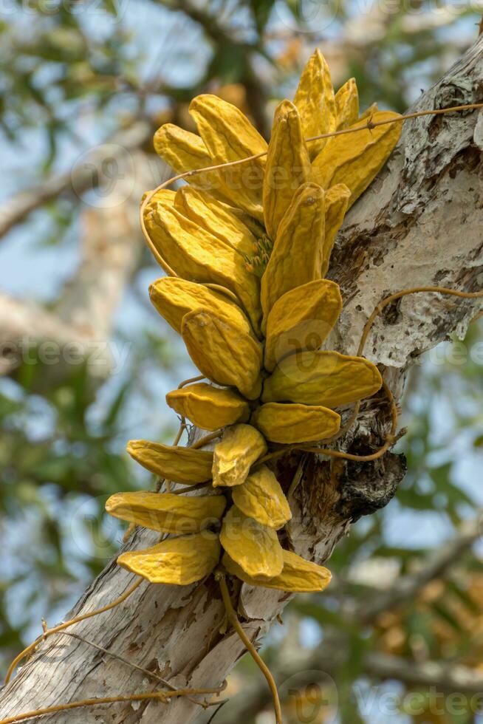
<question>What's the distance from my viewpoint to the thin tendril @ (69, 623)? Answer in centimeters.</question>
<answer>63.7 cm</answer>
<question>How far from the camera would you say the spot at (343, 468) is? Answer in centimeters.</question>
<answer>63.6 cm</answer>
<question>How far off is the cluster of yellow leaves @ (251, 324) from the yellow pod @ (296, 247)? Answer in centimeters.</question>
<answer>5.2 cm</answer>
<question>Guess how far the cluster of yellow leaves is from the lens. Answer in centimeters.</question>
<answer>65.3 cm</answer>
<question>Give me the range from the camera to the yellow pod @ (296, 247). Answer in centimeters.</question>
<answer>62.4 cm</answer>
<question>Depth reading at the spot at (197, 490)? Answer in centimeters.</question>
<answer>64.3 cm</answer>
